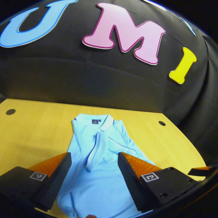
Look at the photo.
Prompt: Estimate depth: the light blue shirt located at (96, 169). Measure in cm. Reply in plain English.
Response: The light blue shirt located at (96, 169) appears at a camera distance of 19.6 cm.

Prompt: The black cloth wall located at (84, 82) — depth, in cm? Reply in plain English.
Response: From the viewpoint of this photo, the black cloth wall located at (84, 82) is 38.4 cm away.

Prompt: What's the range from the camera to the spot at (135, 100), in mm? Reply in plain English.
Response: The range from the camera to the spot at (135, 100) is 524 mm.

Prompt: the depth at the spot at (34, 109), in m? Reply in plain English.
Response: The spot at (34, 109) has a depth from the camera of 0.344 m.

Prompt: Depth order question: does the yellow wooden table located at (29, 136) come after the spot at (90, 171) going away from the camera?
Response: yes

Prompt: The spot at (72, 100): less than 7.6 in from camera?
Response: no

